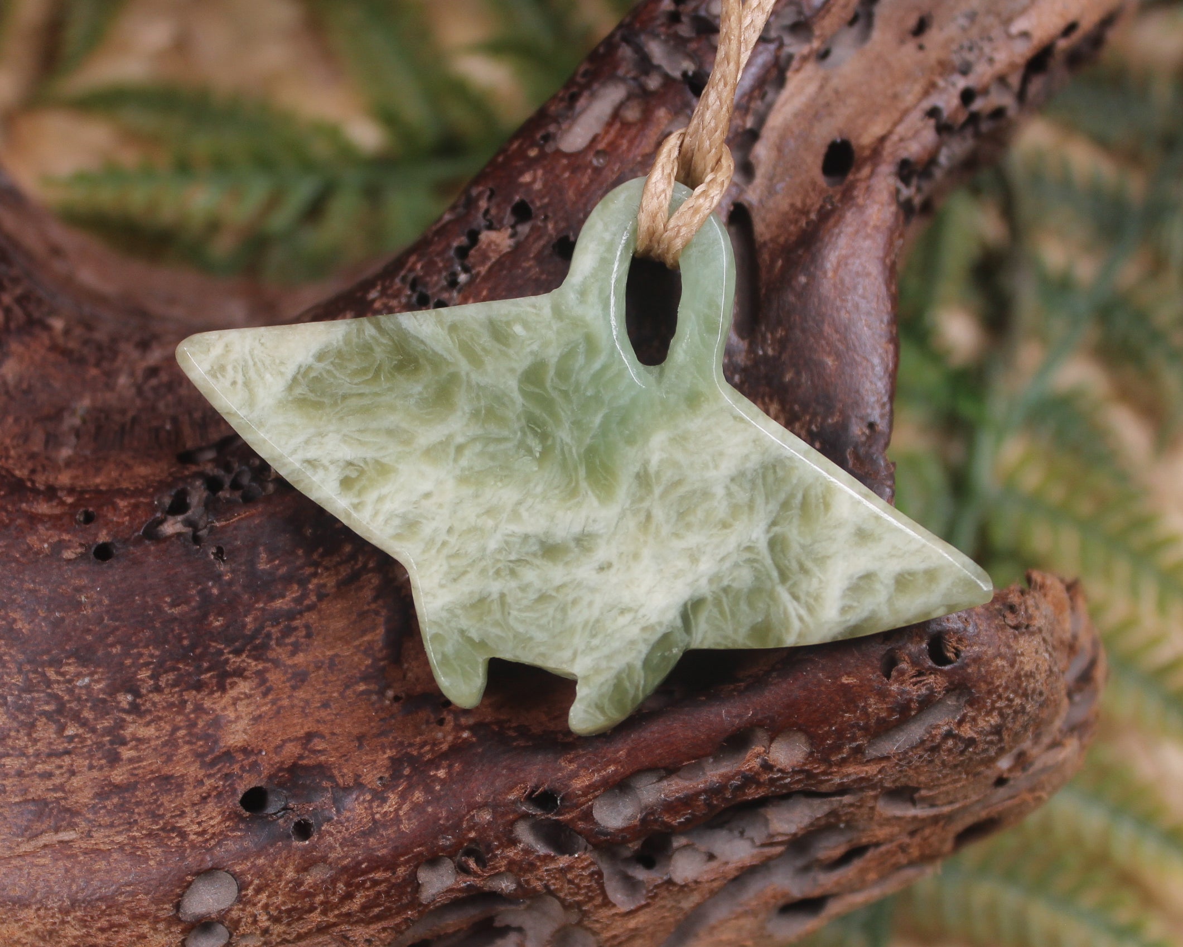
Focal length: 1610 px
### Estimate the camera's range to the carved whai pendant at x=580, y=482. Give it in inches. Answer in a sentence.
The depth of the carved whai pendant at x=580, y=482 is 4.1 in.

### What is the longest measurement of the carved whai pendant at x=580, y=482 (inches)? Answer in a sentence.
Judging from the image, the carved whai pendant at x=580, y=482 is about 2.1 in long.

### Find the distance between the pendant suspension hole at x=651, y=308 and the camera. Give it in inches. Answer in a sentence.
The depth of the pendant suspension hole at x=651, y=308 is 4.3 in.

### How long would a straight line from the carved whai pendant at x=580, y=482 to the pendant suspension hole at x=651, y=308 be (inches)? Answer in a sentence.
The carved whai pendant at x=580, y=482 and the pendant suspension hole at x=651, y=308 sit about 0.6 in from each other.

